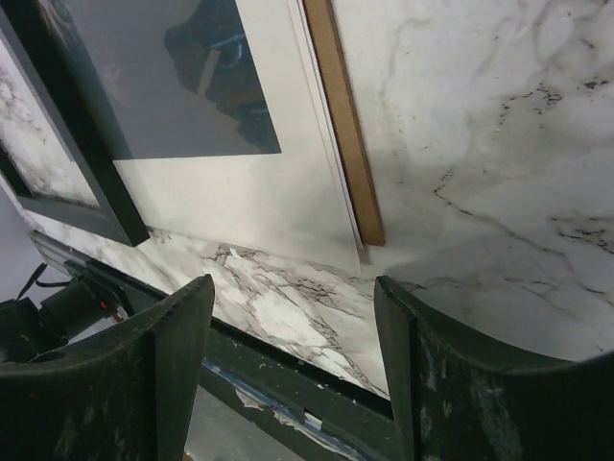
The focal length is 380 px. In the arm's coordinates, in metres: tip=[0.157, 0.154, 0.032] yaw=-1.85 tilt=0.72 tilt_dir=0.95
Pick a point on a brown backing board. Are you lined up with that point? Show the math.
Brown backing board: pixel (340, 84)
Going straight down, the gripper lands at: (328, 254)
Gap right in the picture ≈ 0.005 m
Gap up in the picture ≈ 0.072 m
Picture right, in the arm's axes = (cos(yaw), sin(yaw)) = (cos(-1.85), sin(-1.85)) = (-0.276, -0.961)
Picture up, in the arm's axes = (-sin(yaw), cos(yaw)) = (0.961, -0.276)
Move = gap right * picture right + gap up * picture up = 0.005 * (-0.276, -0.961) + 0.072 * (0.961, -0.276) = (0.068, -0.025) m
New position = tip + move = (0.157, 0.154) + (0.068, -0.025) = (0.225, 0.129) m
Length of the move = sqrt(0.068^2 + (-0.025)^2) = 0.072 m
Lined up (within 0.02 m)? 0.072 >= 0.02, so no
